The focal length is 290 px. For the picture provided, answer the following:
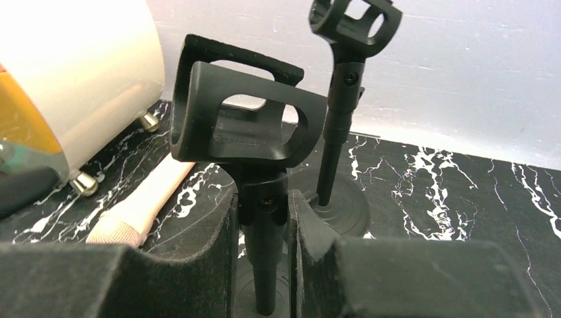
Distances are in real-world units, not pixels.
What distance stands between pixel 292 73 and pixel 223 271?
74 millimetres

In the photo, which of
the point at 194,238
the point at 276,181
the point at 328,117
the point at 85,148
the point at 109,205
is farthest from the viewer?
the point at 109,205

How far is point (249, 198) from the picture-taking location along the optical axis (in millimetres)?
119

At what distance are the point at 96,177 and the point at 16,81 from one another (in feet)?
0.58

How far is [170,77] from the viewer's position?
0.47 m

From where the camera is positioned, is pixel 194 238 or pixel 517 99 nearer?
pixel 194 238

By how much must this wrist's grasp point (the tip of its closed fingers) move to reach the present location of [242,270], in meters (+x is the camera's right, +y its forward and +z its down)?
(-0.029, 0.123, 0.086)

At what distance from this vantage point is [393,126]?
42.7 centimetres

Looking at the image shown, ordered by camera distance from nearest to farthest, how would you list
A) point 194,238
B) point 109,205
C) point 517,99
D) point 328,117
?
point 194,238, point 328,117, point 109,205, point 517,99

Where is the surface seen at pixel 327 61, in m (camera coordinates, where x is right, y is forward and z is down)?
(0.063, 0.394, -0.138)

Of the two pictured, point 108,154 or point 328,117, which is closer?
point 328,117

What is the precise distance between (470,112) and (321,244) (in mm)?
407

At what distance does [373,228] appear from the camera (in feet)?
1.06

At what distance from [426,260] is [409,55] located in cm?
38.9

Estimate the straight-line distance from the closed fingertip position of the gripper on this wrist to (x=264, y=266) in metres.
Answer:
0.04

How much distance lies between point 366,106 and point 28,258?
16.96 inches

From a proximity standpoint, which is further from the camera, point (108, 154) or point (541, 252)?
point (108, 154)

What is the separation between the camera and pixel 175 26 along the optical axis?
416mm

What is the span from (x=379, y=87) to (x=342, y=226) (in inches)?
8.26

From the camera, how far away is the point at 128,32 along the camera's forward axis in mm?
300

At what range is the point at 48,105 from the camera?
0.24 metres

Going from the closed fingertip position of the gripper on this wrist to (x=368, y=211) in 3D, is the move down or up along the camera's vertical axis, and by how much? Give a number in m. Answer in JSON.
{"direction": "down", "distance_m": 0.038}

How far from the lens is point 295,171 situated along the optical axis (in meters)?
0.38

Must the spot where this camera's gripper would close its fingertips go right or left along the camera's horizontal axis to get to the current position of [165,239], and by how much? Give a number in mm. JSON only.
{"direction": "left", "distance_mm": 118}

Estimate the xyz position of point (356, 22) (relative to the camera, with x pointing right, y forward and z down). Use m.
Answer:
(0.047, 0.177, -0.086)

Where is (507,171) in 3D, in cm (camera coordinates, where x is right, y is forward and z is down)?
(30.8, 38.6, 1.4)

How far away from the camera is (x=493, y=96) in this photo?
0.37 m
